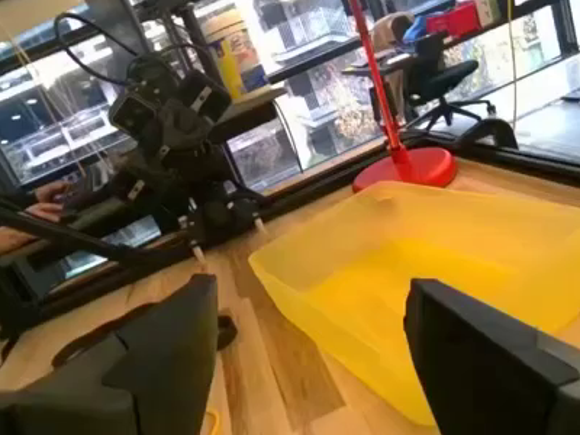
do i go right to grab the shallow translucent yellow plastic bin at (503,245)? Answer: Yes.
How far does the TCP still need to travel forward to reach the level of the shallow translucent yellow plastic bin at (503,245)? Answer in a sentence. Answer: Looking down the gripper's axis, the fingertips are behind the shallow translucent yellow plastic bin at (503,245) by 0.278 meters.
